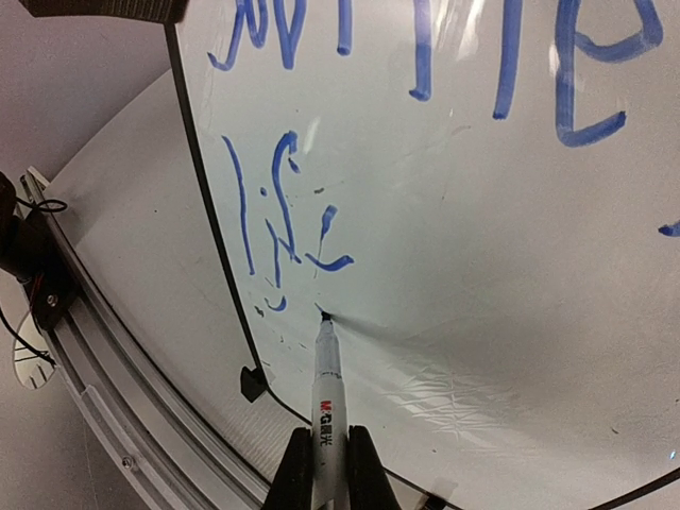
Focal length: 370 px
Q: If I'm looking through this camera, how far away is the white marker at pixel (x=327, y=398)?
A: 10.0 centimetres
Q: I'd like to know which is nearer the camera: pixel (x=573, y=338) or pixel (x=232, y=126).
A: pixel (x=573, y=338)
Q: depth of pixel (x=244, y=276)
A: 16.3 centimetres
